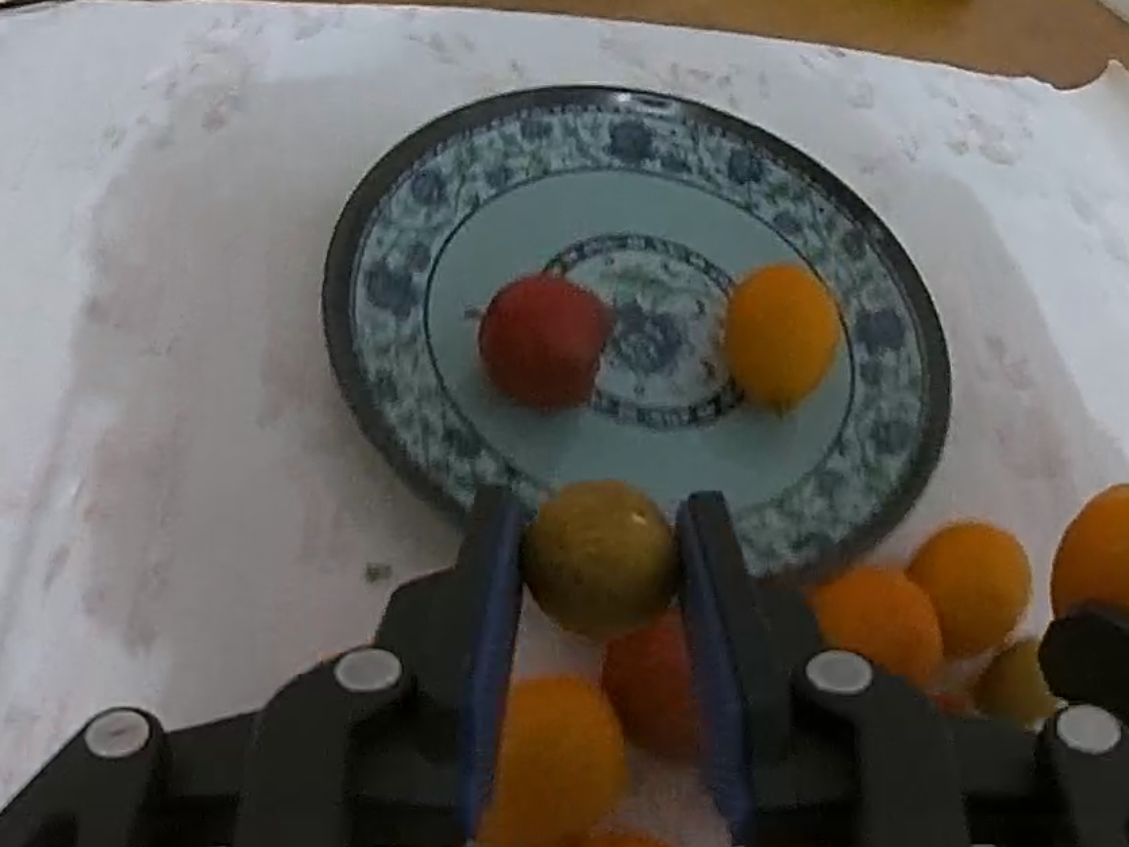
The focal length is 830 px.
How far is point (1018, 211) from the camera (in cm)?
31.0
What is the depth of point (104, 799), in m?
0.06
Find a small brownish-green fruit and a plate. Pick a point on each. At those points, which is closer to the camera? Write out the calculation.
Small brownish-green fruit: at (598, 557), depth ~ 10.8 cm
Plate: at (643, 197), depth ~ 26.4 cm
Comparison: 10.8 < 26.4
Closer to the camera: small brownish-green fruit
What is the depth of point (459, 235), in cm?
23.7
